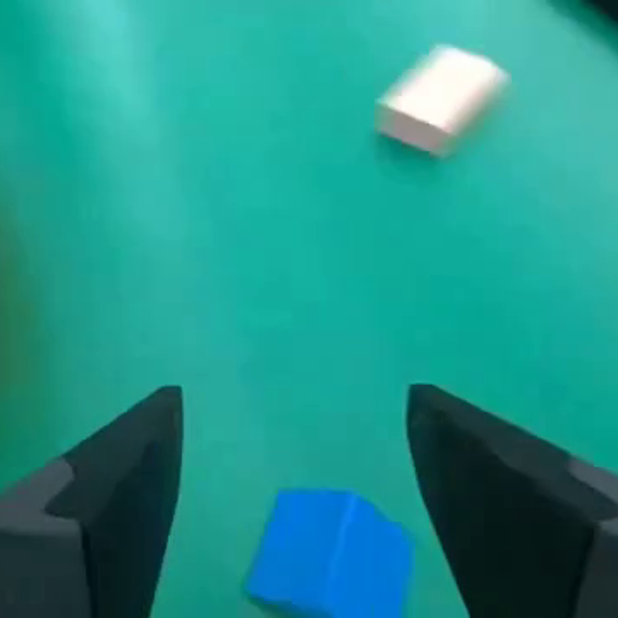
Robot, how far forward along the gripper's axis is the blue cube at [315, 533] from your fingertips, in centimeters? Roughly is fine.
2cm
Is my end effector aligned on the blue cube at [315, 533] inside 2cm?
no
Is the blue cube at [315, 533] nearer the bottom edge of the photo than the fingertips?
yes
